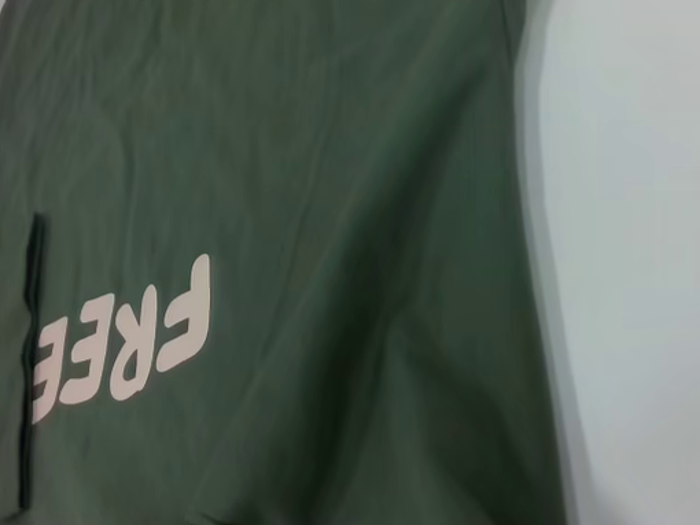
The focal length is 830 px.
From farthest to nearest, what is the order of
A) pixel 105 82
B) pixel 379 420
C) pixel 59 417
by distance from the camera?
pixel 105 82, pixel 59 417, pixel 379 420

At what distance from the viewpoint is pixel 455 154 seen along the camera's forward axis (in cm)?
26.3

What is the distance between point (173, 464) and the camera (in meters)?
0.32

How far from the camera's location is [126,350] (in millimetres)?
374

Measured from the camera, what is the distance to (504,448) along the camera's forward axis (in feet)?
0.71

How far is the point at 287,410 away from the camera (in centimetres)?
25.2

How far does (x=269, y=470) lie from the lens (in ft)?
0.83

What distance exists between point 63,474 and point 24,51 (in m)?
0.36

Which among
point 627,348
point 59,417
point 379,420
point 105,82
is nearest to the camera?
point 627,348

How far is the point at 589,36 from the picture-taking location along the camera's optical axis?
9.68 inches

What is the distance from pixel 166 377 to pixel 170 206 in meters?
0.09

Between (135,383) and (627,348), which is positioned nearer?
(627,348)

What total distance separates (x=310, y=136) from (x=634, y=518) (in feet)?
0.64

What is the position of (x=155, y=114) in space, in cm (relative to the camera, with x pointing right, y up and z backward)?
(-10.1, 7.7, -43.6)

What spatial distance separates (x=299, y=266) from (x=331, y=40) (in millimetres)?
101

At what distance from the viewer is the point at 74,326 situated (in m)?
0.42

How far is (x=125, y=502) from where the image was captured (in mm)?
331

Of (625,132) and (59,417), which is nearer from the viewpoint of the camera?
(625,132)

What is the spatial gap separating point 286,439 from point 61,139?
335mm

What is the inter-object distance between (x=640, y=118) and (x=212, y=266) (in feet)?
0.62

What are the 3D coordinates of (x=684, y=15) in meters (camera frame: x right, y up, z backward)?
(0.090, 0.066, -0.224)

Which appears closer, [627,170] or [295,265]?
[627,170]

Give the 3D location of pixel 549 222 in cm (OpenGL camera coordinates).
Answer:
(5.6, 1.1, -23.2)
